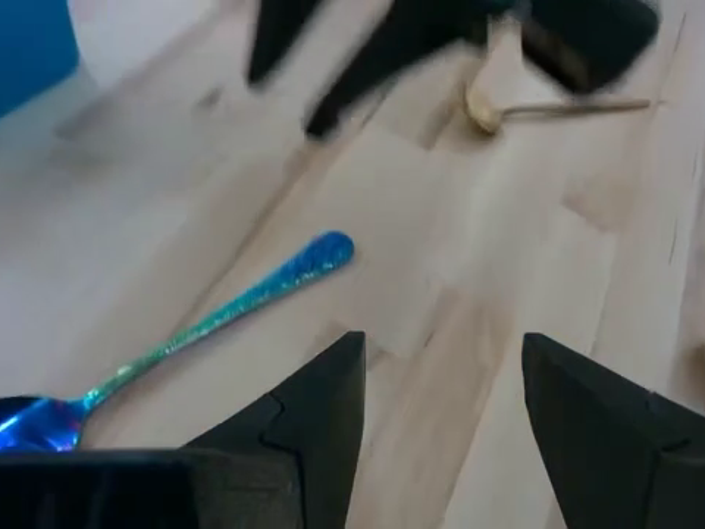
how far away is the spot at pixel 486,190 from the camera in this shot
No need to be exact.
Approximately 0.29 m.
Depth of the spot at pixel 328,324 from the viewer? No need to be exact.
I'd say 0.24 m.
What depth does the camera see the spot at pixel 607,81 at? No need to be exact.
The depth is 0.14 m.
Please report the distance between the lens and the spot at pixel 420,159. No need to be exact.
Maybe 0.30 m.
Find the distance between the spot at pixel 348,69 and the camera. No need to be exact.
Depth: 0.18 m.
